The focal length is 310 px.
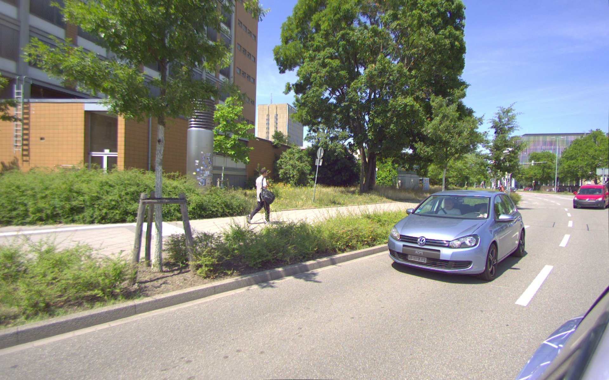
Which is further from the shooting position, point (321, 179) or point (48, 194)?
point (321, 179)

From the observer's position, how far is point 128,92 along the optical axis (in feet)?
14.0

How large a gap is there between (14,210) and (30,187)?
2.51 feet

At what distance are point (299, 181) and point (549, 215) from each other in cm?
2026

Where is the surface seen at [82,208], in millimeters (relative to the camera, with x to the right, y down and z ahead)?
(-6323, 607, 9128)

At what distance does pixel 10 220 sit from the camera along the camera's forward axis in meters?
8.25

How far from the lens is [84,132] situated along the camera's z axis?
1673 cm

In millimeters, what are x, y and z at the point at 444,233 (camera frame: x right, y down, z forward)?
(2352, 739, 5148)

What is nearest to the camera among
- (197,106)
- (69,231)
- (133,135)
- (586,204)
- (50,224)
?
(197,106)

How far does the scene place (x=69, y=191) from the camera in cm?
913

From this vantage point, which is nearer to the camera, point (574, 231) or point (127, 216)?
point (127, 216)

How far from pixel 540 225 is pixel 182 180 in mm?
14018

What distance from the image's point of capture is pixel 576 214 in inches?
691

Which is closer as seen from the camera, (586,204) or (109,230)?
(109,230)

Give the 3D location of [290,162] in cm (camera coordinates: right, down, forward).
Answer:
(-101, -228, 3126)

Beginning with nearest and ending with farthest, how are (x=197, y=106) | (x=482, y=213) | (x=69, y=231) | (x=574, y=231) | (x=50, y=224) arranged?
1. (x=197, y=106)
2. (x=482, y=213)
3. (x=69, y=231)
4. (x=50, y=224)
5. (x=574, y=231)

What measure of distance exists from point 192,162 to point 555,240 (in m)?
11.7

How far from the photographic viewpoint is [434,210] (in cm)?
731

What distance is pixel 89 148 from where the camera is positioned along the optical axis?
56.0 feet

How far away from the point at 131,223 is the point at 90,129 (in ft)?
37.0

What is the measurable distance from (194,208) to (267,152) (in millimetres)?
20563

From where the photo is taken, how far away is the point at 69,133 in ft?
55.2

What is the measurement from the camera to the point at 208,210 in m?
10.8
